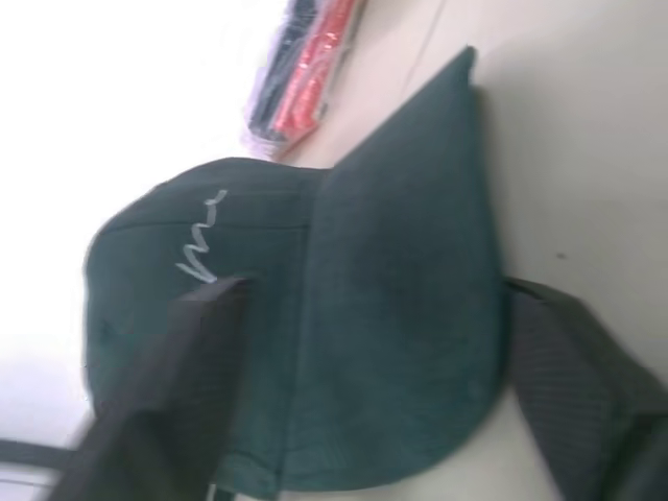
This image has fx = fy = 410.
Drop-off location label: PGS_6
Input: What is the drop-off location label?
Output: PGS_6
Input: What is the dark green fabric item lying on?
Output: It is lying on a pale, light-coloured surface.
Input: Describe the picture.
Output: A dark green fabric item with pale stitched script lies on a pale surface between two dark gripper fingers, with a clear plastic packet of red and dark items behind it.
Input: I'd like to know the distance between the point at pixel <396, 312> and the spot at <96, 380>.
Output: About 5.2 inches.
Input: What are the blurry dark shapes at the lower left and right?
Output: The gripper's fingers.
